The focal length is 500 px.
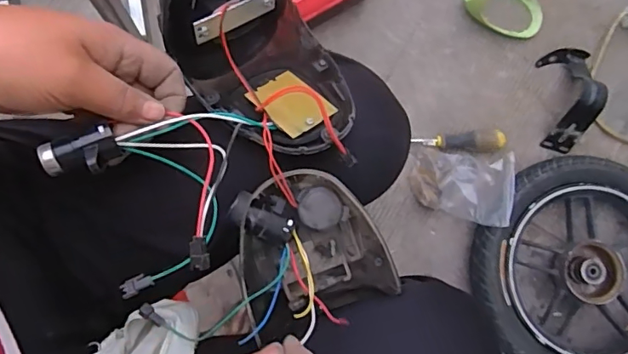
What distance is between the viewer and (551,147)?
2.817 feet

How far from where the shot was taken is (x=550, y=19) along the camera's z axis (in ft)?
2.956

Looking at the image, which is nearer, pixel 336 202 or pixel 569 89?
pixel 336 202

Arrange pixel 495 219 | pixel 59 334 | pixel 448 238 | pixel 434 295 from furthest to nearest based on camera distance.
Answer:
pixel 448 238, pixel 495 219, pixel 434 295, pixel 59 334

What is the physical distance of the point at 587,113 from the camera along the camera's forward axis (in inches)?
31.51

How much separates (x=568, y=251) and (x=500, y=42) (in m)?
0.379

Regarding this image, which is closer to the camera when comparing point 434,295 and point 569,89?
point 434,295

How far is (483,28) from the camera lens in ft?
2.909

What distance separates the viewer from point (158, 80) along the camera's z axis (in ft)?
1.059

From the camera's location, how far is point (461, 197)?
818 millimetres

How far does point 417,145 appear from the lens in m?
0.843

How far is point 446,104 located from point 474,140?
0.292ft

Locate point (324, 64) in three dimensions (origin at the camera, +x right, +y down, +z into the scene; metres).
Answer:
(0.008, -0.085, 0.376)

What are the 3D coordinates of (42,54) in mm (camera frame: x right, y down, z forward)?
(-145, -66, 268)

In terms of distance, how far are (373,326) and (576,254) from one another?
0.581m

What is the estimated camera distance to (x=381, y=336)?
0.353 meters

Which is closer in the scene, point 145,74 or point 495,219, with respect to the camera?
point 145,74

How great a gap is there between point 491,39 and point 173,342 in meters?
0.765

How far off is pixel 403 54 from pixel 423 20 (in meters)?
0.068

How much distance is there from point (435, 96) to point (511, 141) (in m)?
0.155

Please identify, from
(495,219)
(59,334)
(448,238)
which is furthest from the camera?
(448,238)

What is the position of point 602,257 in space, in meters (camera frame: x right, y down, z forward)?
(0.452, 0.126, 0.784)

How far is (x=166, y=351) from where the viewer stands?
36.0 centimetres
